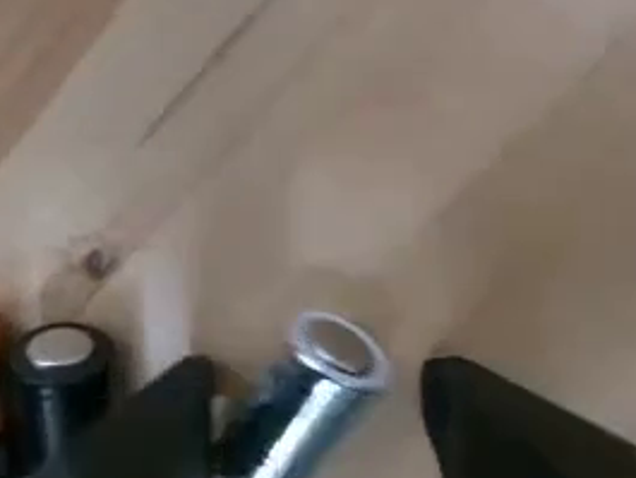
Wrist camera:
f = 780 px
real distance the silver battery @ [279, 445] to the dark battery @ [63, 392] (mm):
28
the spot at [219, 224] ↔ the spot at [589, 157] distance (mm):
43
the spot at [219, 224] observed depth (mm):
95
